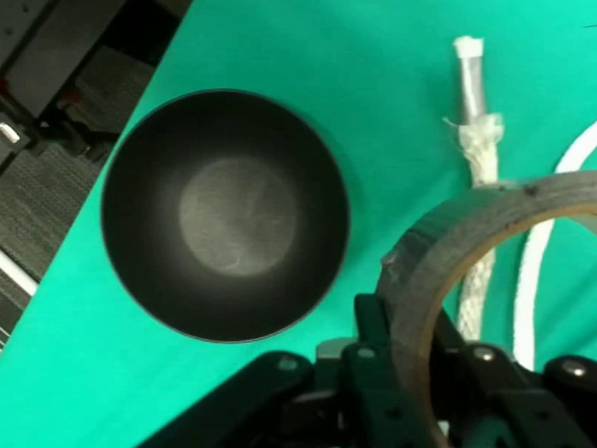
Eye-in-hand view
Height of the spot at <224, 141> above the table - 16 mm
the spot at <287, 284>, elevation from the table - 24 mm
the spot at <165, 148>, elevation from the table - 35 mm
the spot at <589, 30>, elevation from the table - 0 mm
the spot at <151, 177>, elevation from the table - 33 mm
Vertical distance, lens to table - 424 mm
